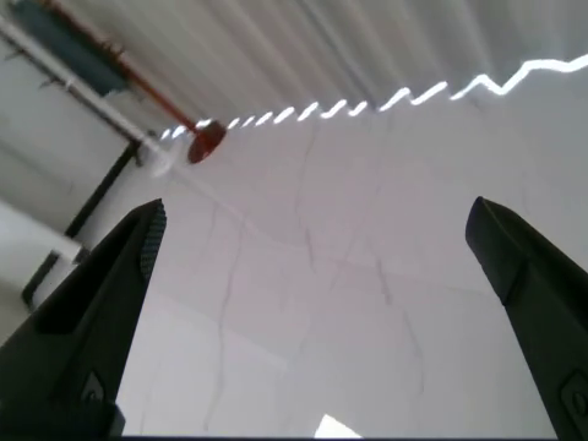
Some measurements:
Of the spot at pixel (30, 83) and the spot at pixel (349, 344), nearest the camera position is the spot at pixel (349, 344).
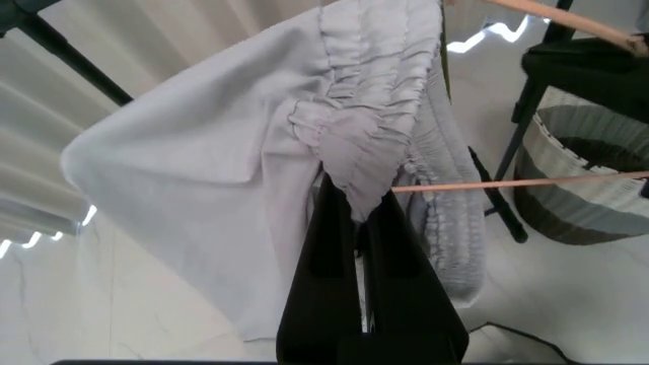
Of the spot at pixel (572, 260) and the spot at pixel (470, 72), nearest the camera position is the spot at pixel (572, 260).
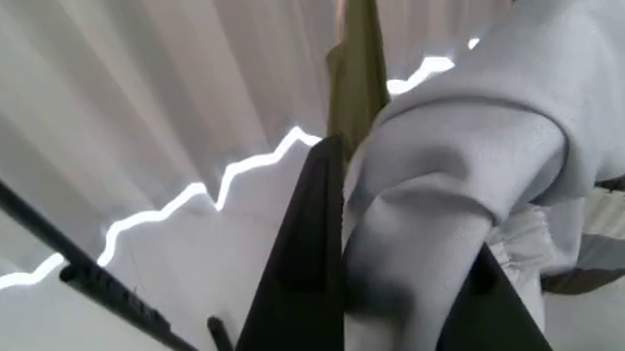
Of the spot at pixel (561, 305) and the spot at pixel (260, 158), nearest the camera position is the spot at pixel (561, 305).
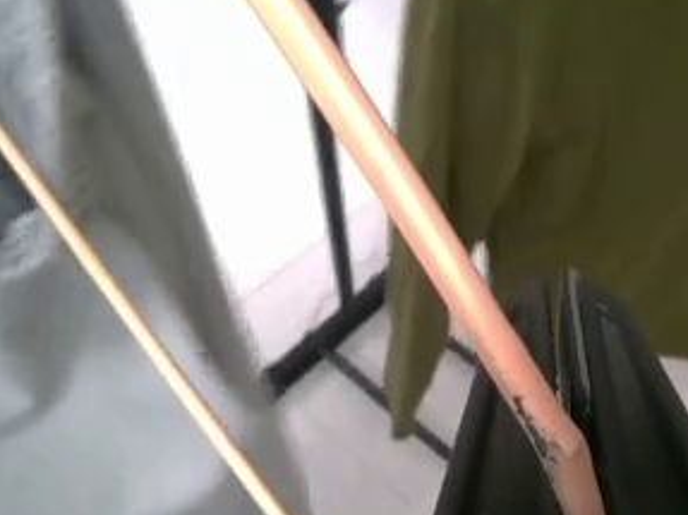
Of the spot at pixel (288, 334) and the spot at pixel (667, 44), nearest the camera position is the spot at pixel (667, 44).
